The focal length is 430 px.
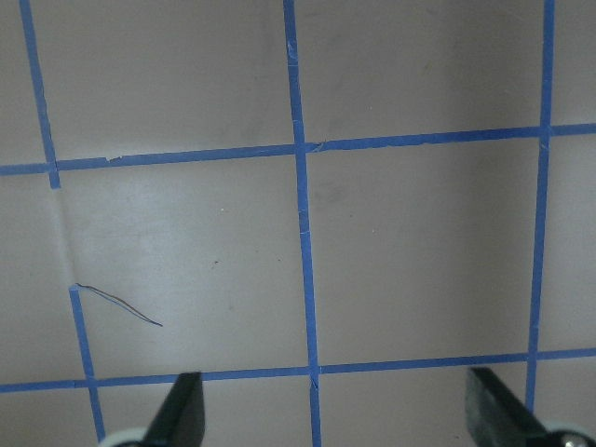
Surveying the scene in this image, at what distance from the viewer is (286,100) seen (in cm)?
41.4

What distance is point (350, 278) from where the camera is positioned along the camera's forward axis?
45.2 centimetres

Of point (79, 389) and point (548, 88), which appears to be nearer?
point (548, 88)

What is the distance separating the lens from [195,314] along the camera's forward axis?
0.461m

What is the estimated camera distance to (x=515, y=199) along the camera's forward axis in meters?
0.434

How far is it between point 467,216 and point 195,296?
11.54 inches

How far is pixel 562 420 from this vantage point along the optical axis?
0.487m

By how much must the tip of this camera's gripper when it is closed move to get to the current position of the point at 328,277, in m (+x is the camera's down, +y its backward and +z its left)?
(-0.001, -0.292, -0.018)

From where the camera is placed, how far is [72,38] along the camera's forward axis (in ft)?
1.322

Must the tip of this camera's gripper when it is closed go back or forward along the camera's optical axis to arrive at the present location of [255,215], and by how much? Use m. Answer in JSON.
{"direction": "forward", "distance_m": 0.278}

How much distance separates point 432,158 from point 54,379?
0.469m

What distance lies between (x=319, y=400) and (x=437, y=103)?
33.8 centimetres

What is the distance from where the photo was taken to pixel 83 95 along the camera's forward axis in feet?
1.357

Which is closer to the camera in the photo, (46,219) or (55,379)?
(46,219)

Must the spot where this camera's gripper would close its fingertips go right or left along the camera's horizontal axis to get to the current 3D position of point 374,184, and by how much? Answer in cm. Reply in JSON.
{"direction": "right", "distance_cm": 6.3}

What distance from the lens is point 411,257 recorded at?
44.7 centimetres

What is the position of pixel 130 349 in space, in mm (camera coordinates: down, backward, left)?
(137, -470, 183)

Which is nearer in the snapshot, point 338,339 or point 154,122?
point 154,122

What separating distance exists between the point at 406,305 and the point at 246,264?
0.174 metres

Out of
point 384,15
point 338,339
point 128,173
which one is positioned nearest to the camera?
point 384,15

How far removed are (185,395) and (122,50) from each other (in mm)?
374

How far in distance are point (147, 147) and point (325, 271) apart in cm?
21.7

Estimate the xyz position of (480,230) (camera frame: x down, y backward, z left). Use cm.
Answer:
(0.7, -44.1, -18.3)

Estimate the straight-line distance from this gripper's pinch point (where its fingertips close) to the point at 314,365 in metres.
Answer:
0.328

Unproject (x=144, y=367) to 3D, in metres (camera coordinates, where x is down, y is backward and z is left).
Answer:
(0.158, -0.474, 0.170)

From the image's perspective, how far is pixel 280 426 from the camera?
490 millimetres

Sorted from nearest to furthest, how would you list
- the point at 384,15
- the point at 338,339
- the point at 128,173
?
1. the point at 384,15
2. the point at 128,173
3. the point at 338,339
